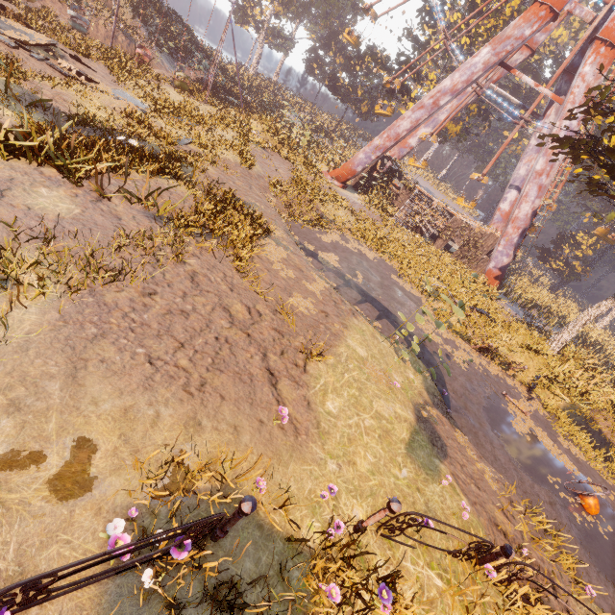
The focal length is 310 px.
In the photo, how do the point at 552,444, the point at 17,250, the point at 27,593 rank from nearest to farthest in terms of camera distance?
the point at 27,593 < the point at 17,250 < the point at 552,444

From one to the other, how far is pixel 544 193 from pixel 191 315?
25583mm

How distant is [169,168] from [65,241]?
576 cm

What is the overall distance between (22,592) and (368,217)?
22.5 meters

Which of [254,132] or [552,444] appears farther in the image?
[254,132]

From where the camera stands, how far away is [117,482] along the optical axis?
3352mm

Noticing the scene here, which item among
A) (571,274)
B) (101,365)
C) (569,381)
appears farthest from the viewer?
(571,274)

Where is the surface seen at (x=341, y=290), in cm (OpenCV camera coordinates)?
(126, -62, 1139)

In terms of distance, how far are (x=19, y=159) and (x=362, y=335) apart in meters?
8.87

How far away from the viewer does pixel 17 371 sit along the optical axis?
3.66m

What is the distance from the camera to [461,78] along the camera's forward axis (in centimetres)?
2111

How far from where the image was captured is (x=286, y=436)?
4879mm

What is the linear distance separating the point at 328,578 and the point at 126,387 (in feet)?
11.4

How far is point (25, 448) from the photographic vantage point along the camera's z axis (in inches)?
125

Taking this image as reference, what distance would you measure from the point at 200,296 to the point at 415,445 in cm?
539

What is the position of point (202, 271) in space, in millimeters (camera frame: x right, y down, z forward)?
(-2363, -809, 6906)

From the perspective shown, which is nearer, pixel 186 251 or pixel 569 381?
pixel 186 251

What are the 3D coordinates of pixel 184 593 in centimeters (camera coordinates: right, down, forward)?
(-120, 278, 299)

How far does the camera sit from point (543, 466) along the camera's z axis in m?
9.58

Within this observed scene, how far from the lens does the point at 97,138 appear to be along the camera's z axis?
324 inches

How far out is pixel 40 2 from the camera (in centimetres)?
1998

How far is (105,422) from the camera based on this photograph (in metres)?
3.72

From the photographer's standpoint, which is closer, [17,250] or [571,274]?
[17,250]
